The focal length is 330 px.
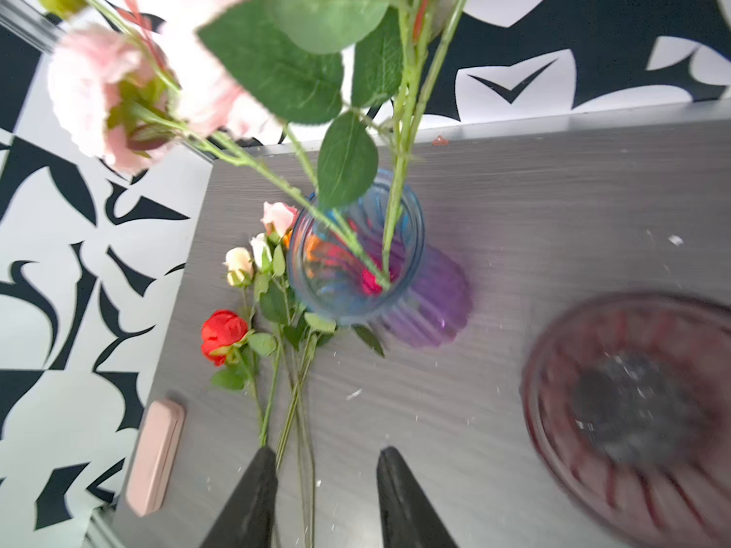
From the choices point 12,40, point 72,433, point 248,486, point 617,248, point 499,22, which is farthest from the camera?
point 72,433

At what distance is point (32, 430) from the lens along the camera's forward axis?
47.9 centimetres

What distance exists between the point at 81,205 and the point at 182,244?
182 millimetres

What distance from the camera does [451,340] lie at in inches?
14.94

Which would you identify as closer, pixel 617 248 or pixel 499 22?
pixel 499 22

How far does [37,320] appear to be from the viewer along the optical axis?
1.529ft

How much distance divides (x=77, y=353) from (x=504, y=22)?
2.458ft

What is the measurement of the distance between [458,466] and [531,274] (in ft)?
0.69

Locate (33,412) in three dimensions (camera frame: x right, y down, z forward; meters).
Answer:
(-0.541, 0.210, 0.477)

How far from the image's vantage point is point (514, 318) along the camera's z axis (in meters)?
0.37

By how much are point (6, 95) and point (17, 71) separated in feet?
0.12

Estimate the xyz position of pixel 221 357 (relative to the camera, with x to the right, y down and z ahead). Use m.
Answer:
(-0.235, 0.125, 0.504)

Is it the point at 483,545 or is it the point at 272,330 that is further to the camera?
the point at 272,330

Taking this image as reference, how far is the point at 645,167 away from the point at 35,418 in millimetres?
888

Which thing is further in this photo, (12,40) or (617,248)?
(12,40)

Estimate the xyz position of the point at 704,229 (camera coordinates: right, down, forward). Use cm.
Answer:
(30.3, -3.7, 32.4)

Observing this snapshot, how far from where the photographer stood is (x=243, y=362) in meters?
0.49

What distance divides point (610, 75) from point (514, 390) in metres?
0.31

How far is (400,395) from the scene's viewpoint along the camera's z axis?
1.324 feet

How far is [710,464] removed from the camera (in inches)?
11.23

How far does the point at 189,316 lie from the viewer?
61.1 cm

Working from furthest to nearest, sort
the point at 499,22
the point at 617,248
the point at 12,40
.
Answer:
the point at 12,40, the point at 617,248, the point at 499,22

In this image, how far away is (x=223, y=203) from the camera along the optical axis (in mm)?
641
